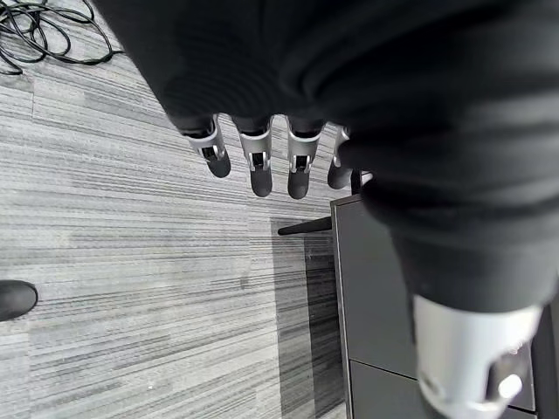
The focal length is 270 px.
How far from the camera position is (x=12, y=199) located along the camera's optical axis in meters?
0.452

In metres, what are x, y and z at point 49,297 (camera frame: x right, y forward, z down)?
(-0.401, 0.464, 0.123)

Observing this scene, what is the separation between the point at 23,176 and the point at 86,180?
0.294 feet

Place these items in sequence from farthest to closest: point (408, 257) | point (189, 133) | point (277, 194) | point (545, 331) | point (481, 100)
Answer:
point (277, 194), point (545, 331), point (189, 133), point (408, 257), point (481, 100)

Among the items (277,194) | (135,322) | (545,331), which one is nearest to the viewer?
(545,331)

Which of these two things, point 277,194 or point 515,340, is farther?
point 277,194

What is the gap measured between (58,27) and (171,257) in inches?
20.12

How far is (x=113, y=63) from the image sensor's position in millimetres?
566

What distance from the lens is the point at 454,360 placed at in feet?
0.221

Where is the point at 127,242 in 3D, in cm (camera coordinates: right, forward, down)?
(-31.4, 54.3, 3.4)

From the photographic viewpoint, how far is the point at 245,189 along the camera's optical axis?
0.735m

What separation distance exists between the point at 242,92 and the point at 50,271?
567mm

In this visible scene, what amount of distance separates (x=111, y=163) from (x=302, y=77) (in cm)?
60.1

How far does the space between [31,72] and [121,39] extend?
621 millimetres

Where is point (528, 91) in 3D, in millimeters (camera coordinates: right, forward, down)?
(37, 42, -21)

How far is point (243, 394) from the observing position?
68.9 centimetres

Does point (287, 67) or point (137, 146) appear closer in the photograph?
point (287, 67)

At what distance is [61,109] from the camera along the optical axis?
1.653 ft

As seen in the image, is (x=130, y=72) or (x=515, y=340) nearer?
(x=515, y=340)

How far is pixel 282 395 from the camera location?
0.775 meters

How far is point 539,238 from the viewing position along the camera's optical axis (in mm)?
50

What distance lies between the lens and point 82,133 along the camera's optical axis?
20.54 inches

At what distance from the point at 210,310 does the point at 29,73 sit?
22.38 inches
